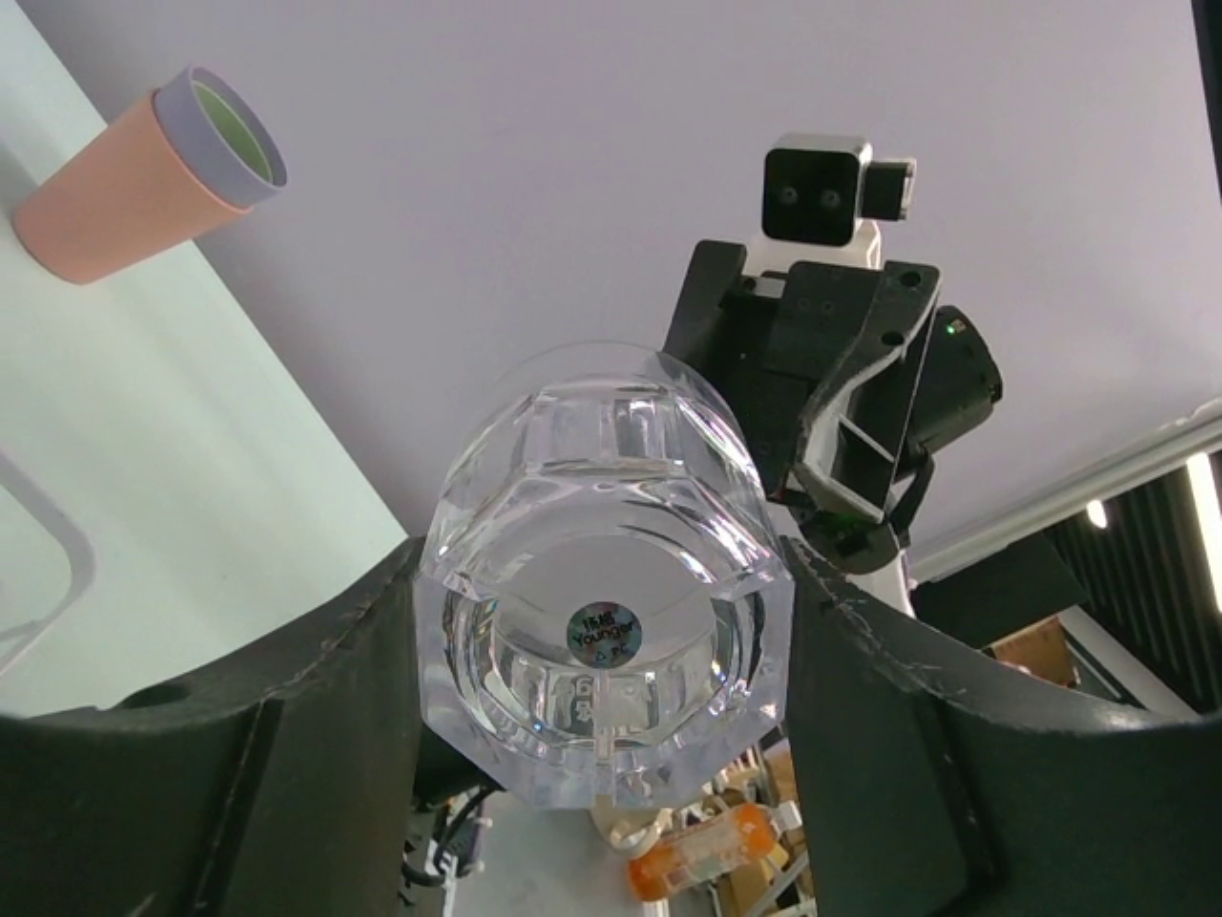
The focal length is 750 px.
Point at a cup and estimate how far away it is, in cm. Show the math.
Position in the image: (184, 163)
Opposite edges: (38, 259), (254, 115)
Apparent size = sqrt((254 - 38)**2 + (259 - 115)**2) = 260 px
True size ~ 16.9 cm
Distance = focal length * true size / apparent size = 750 * 16.9 / 260 = 48.7 cm
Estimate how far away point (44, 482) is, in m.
0.41
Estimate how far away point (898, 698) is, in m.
0.08
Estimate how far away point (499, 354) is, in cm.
79.0
